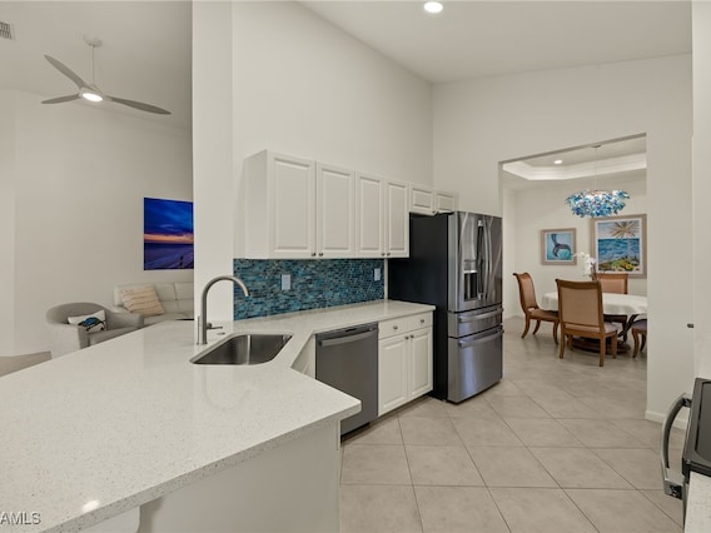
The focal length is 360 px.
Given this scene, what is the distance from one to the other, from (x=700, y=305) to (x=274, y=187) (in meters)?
2.51

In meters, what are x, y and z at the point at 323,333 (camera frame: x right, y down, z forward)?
(-0.21, 0.45, 2.39)

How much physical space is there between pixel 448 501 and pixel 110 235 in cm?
547

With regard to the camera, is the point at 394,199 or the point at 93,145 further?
the point at 93,145

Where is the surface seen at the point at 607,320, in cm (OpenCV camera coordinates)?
(361, 78, 512)

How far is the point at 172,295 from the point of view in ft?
18.0

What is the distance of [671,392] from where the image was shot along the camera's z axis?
2.92m

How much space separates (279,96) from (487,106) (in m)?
2.45

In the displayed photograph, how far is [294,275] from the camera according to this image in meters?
3.03

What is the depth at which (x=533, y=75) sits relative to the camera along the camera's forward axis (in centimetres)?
382

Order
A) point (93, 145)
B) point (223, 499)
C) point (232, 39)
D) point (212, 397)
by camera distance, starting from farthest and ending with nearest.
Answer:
point (93, 145) → point (232, 39) → point (212, 397) → point (223, 499)

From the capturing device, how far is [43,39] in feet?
11.5

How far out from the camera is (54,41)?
139 inches

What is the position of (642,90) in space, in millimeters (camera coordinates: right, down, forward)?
(2579, -1581, 3216)

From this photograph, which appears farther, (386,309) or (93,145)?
(93,145)

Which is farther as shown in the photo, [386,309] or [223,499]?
[386,309]

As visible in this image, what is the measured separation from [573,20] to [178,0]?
10.7ft

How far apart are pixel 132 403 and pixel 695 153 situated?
266 centimetres

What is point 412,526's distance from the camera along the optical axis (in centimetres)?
178

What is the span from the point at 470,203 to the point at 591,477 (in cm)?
284

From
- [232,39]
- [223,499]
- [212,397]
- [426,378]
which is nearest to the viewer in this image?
[223,499]

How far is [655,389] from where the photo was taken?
9.73ft

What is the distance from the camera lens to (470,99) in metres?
4.18
